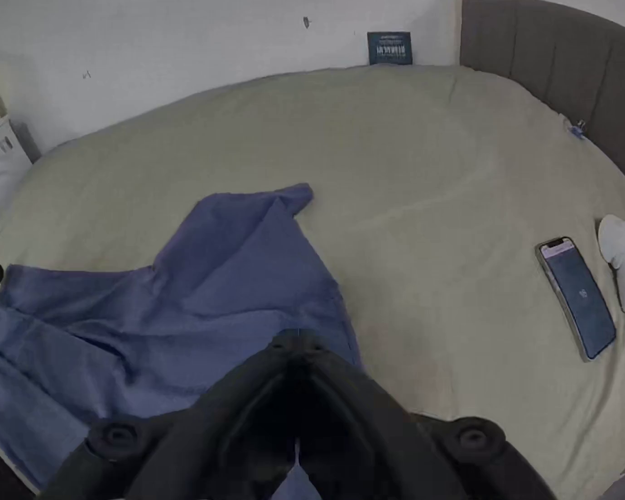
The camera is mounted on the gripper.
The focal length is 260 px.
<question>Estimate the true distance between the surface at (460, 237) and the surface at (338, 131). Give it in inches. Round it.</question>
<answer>Approximately 11 in</answer>
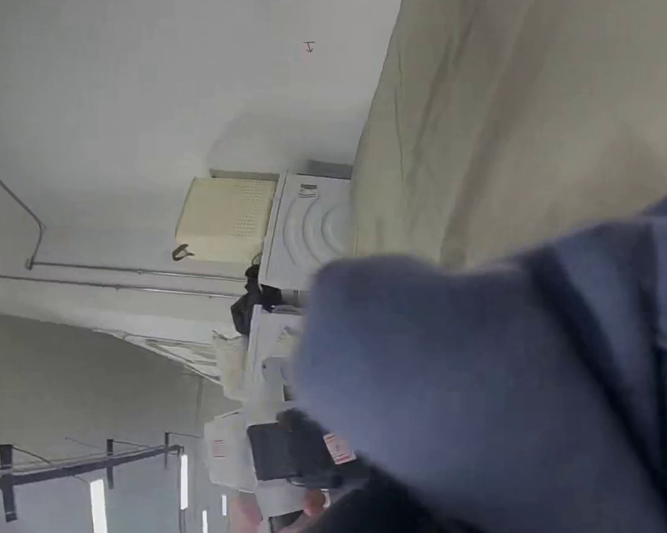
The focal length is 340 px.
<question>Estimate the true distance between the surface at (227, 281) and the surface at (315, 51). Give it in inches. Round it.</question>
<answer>Approximately 62 in</answer>
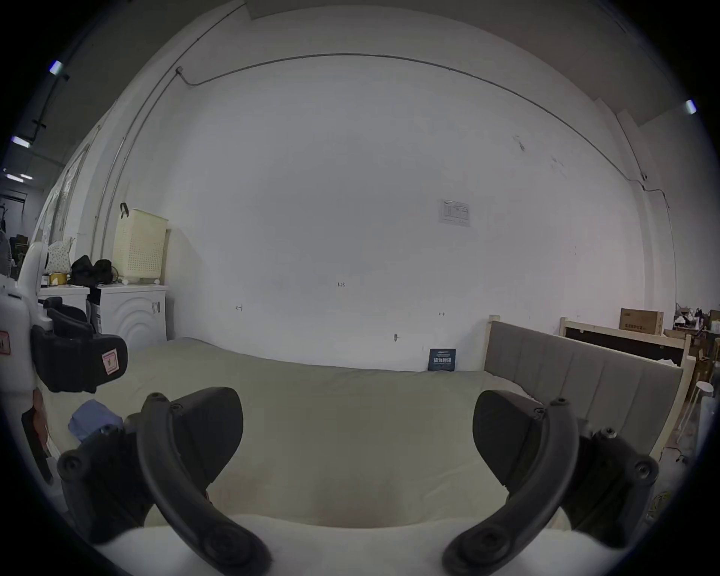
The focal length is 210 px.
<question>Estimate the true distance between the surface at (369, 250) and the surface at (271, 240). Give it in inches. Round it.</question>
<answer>Approximately 23 in</answer>
